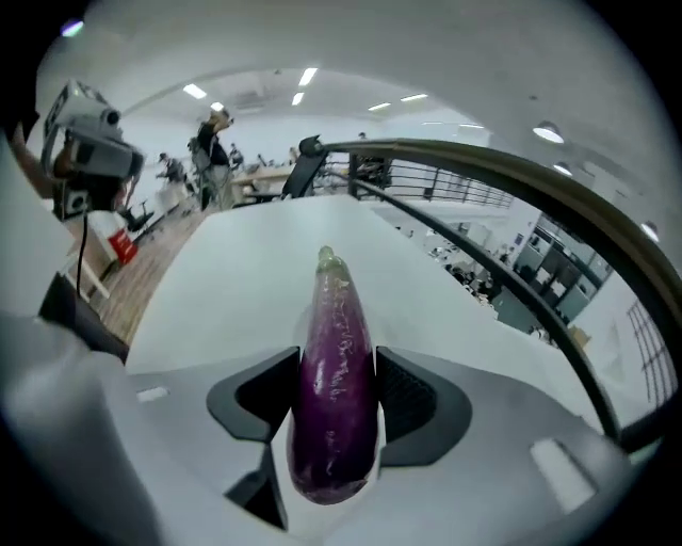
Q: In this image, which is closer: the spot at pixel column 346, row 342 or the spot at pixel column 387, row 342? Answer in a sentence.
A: The spot at pixel column 346, row 342 is closest.
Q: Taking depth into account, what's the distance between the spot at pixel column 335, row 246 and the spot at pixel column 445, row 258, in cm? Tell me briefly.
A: ~528.3 centimeters
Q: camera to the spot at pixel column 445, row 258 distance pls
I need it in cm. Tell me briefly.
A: 446.6 centimeters, roughly.
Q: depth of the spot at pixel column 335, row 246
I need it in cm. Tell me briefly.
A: Estimated at 34.3 centimeters.
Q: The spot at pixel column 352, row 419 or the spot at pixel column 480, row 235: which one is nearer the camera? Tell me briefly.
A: The spot at pixel column 352, row 419.
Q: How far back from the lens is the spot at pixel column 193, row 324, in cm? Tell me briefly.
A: Estimated at 18.2 centimeters.
